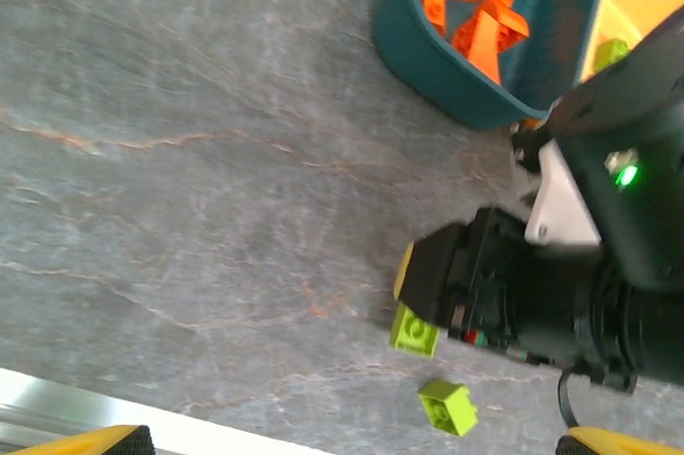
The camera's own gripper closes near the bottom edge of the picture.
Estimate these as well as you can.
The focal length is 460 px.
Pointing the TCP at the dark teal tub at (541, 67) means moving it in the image up.
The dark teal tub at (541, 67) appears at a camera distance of 36.7 centimetres.
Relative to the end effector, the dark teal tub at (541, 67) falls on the right.
